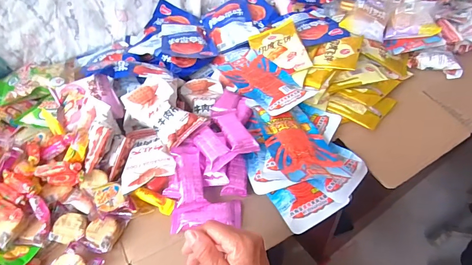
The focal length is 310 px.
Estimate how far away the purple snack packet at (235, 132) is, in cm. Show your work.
Edges: (224, 114), (248, 153)
Actual span ≈ 7.3 cm
Apparent span = sqrt((248 - 224)^2 + (153 - 114)^2) = 46 px
Depth = focal length * actual span / apparent span = 310 * 7.3 / 46 = 49.2 cm
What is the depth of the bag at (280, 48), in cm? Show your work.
Edges: (285, 20), (307, 68)
Actual span ≈ 10.9 cm
Apparent span = sqrt((307 - 285)^2 + (68 - 20)^2) = 53 px
Depth = focal length * actual span / apparent span = 310 * 10.9 / 53 = 63.8 cm
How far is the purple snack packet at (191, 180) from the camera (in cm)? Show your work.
Edges: (183, 146), (192, 204)
Actual span ≈ 8.7 cm
Apparent span = sqrt((192 - 183)^2 + (204 - 146)^2) = 59 px
Depth = focal length * actual span / apparent span = 310 * 8.7 / 59 = 45.7 cm
